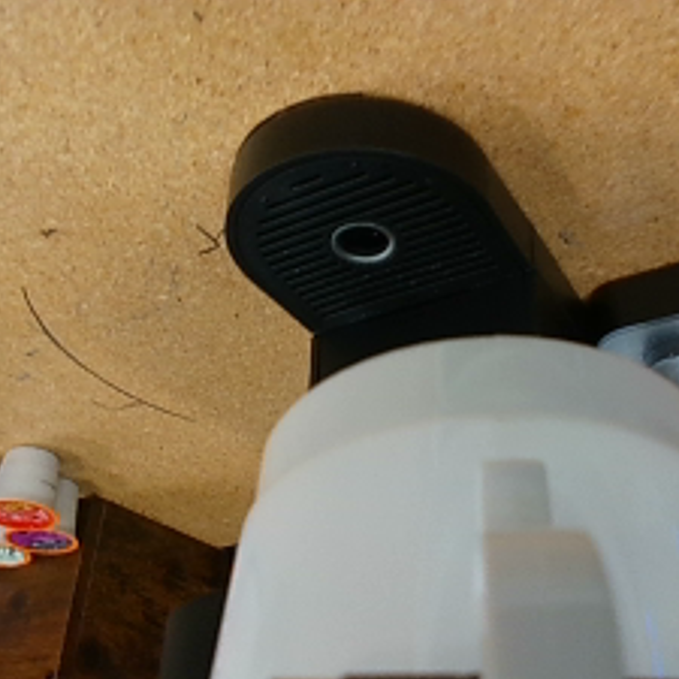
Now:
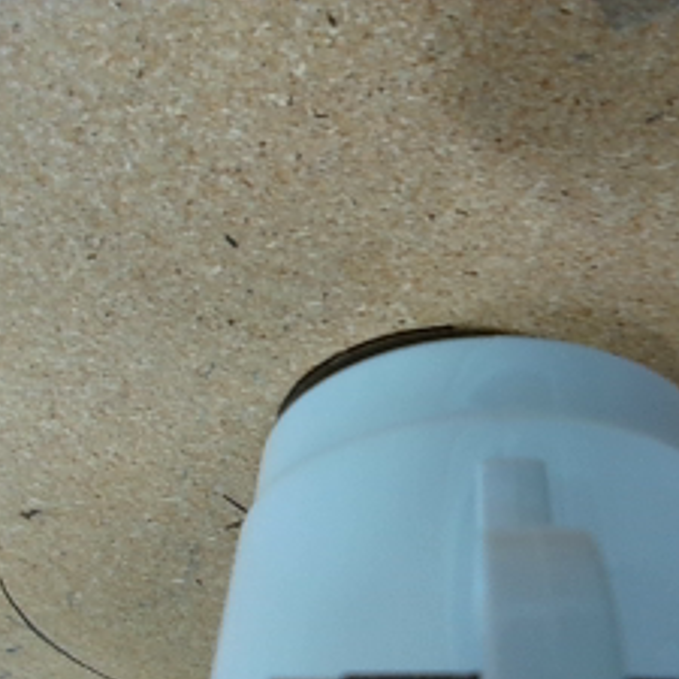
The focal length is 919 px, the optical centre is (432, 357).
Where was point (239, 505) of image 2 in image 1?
[208, 234]
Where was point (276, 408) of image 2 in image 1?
[234, 154]
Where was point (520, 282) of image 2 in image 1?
[411, 59]
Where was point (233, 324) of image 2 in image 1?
[200, 82]
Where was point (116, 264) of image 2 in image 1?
[115, 30]
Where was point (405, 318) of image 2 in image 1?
[328, 84]
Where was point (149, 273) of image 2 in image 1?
[139, 38]
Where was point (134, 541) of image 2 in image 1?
[128, 261]
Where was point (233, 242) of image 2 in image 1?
[199, 17]
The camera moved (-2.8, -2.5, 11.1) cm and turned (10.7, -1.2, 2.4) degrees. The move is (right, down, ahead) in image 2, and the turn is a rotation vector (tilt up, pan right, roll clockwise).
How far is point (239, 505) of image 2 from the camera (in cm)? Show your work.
Same point in image 1: (208, 234)
Lens distortion: small
Corrected for the turn = (208, 234) rotated by (-10.7, 1.2, -2.4) degrees = (228, 416)
Shift in y = 416 - 505 = -89 px
Pixels from centre = 416 - 357 = 59 px
Depth = (focal length · move down - pixels from centre · move ahead) / shift = (919 · (-2.5) - 59 · 11.1) / (-89) = (-2297.5 - 654.9) / (-89) = -2952.4 / (-89) = 33.2 cm
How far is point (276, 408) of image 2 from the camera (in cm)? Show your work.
Same point in image 1: (234, 154)
Lens distortion: small
Corrected for the turn = (234, 154) rotated by (-10.7, 1.2, -2.4) degrees = (254, 337)
Shift in y = 337 - 408 = -71 px
Pixels from centre = 337 - 357 = -20 px
Depth = (focal length · move down - pixels from centre · move ahead) / shift = (919 · (-2.5) - (-20) · 11.1) / (-71) = (-2297.5 - (-222)) / (-71) = -2075.5 / (-71) = 29.2 cm
